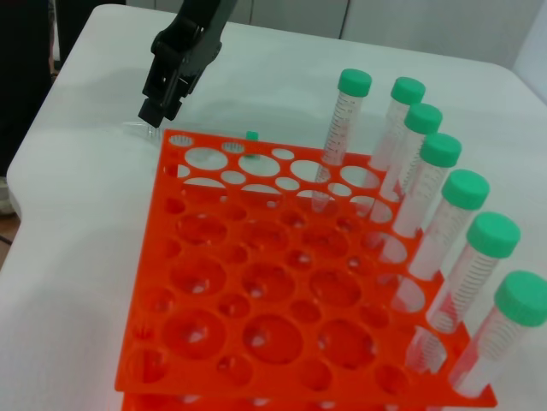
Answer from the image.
**Could you figure out which of the surface at (405, 246) and the surface at (68, 170) is farther away?**
The surface at (68, 170).

**Estimate depth: the rack at pixel (255, 282). Answer in inches. A rough figure will do. Say it as you would aloud.**
Eleven inches.

**What's the range from the camera to the surface at (33, 305) in inches? A rough figure will do. Say it as you would aloud.**
Twelve inches.

**Which of the two, the surface at (251, 227) or the surface at (160, 26), is further from the camera?**
The surface at (160, 26).

**Not the pixel distance, the real one: how far is the surface at (160, 26) from the rack at pixel (255, 282) in inches? A rough figure will do. Say it as you would aloud.**
Nineteen inches.

**Let me check the distance from the surface at (179, 114) to the surface at (251, 227). Answer in inches. A rough figure will do. Say it as you would aloud.**
Nine inches.

**is the surface at (179, 114) more distant from the lens than the surface at (325, 375)
Yes or no?**
Yes.

